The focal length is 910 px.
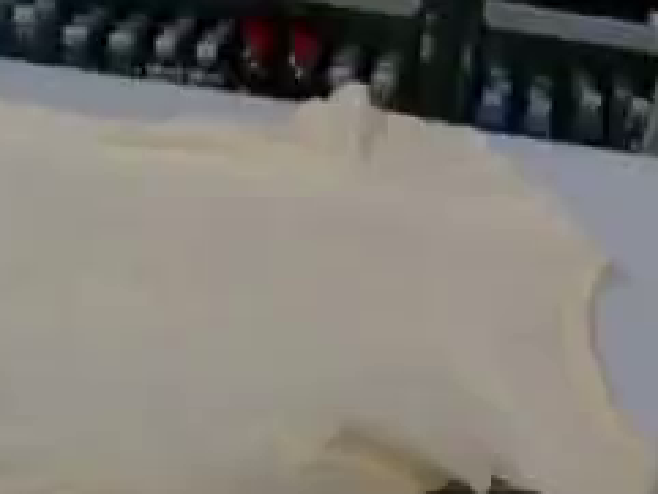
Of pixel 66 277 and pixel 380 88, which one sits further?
pixel 380 88

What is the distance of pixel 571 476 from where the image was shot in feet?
1.247

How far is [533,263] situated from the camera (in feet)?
1.818

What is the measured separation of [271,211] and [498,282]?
15.2 cm

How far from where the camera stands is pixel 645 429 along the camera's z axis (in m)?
0.415

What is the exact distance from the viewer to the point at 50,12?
157.6cm

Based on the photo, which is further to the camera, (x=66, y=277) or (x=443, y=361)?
(x=66, y=277)

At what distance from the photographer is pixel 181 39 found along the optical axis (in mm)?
1577

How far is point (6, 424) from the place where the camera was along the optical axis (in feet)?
1.284

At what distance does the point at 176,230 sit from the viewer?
21.72 inches

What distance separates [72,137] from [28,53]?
99.0 cm

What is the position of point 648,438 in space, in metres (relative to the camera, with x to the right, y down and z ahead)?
(0.152, 0.091, 0.410)

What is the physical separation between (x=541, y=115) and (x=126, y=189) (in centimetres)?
102.2

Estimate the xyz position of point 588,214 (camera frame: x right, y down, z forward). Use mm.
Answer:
(184, -23, 625)

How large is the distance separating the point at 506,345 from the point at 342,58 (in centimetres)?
114.7

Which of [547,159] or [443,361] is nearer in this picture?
[443,361]

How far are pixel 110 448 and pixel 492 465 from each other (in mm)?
159

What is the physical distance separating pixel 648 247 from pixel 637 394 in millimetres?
177

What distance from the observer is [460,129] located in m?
0.727

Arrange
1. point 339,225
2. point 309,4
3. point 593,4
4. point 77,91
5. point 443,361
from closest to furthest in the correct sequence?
point 443,361 → point 339,225 → point 77,91 → point 593,4 → point 309,4

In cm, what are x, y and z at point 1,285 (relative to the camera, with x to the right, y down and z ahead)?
(-16.4, 2.1, 48.5)

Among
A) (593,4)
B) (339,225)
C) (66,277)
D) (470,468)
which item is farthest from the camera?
(593,4)

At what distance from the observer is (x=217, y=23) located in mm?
1658
